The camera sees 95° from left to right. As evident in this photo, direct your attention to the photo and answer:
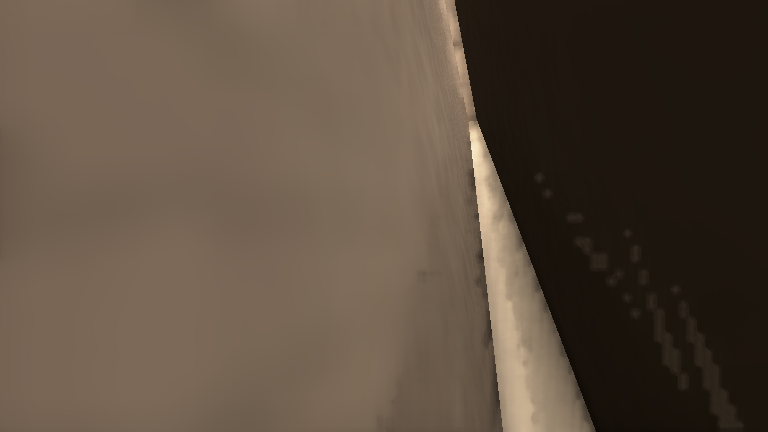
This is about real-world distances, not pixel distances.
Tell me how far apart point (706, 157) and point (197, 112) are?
0.473ft

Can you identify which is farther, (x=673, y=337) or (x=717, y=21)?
(x=673, y=337)

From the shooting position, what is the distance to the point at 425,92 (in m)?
0.29

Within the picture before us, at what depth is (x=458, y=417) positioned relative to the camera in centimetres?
16.7

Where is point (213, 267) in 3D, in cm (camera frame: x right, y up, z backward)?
(-2.0, -0.6, -4.1)

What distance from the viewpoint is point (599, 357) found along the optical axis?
0.31 m

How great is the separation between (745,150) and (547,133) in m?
0.27

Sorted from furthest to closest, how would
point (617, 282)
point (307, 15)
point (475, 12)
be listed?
1. point (475, 12)
2. point (617, 282)
3. point (307, 15)

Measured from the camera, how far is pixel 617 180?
0.627ft

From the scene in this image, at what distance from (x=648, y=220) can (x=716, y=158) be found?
0.06 meters

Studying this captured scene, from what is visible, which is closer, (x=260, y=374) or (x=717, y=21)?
(x=260, y=374)

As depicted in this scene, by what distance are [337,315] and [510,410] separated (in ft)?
1.55

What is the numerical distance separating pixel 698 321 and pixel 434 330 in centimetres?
10.1

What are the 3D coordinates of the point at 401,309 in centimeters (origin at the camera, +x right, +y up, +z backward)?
(0.5, -2.9, -11.0)

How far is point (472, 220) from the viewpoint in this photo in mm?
663

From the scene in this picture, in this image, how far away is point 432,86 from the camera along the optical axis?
1.198ft

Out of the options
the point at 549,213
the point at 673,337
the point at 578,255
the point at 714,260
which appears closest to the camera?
the point at 714,260

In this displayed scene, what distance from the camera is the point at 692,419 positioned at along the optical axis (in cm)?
15.7

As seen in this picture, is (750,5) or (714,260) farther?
(714,260)

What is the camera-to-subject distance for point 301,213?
62 millimetres

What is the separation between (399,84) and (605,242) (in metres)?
0.17

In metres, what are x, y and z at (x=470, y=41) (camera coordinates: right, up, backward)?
(0.427, 0.861, -1.740)

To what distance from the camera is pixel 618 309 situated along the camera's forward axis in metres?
0.23
